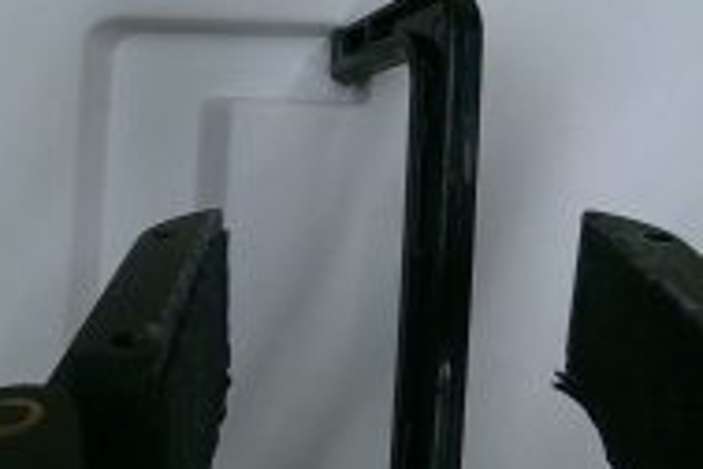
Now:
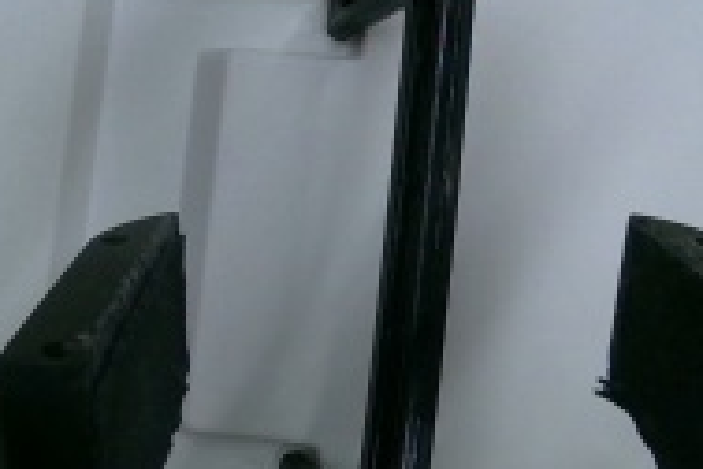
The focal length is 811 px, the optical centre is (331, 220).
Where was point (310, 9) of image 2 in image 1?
[312, 52]
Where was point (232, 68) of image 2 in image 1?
[236, 118]
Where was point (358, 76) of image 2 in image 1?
[365, 122]
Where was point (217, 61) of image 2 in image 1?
[220, 111]
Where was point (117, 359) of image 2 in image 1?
on the gripper
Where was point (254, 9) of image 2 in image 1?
[255, 56]
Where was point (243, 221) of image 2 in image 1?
[256, 274]
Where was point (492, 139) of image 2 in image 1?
[505, 179]
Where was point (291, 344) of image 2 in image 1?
[311, 395]
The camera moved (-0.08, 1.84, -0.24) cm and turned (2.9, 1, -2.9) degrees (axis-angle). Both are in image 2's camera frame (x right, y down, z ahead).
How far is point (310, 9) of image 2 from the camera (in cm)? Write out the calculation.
Match in image 1: (312, 52)
Lens distortion: small
Without the rotation = (312, 52) rotated by (-2.9, -1, 2.9) degrees = (305, 93)
Disparity in y = 93 − 9 = 84 px
Pixels from centre = 93 − 220 = -127 px
Depth = (focal length × move down − pixels from centre × move ahead) / disparity = (811 × 1.84 − (-127) × (-0.24)) / 84 = (1492.24 − 30.48) / 84 = 1461.76 / 84 = 17.4 cm
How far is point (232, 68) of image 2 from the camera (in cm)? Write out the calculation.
Match in image 1: (236, 118)
Lens distortion: small
Without the rotation = (236, 118) rotated by (-2.9, -1, 2.9) degrees = (226, 154)
Disparity in y = 154 − 68 = 86 px
Pixels from centre = 154 − 220 = -66 px
Depth = (focal length × move down − pixels from centre × move ahead) / disparity = (811 × 1.84 − (-66) × (-0.24)) / 86 = (1492.24 − 15.84) / 86 = 1476.4 / 86 = 17.2 cm
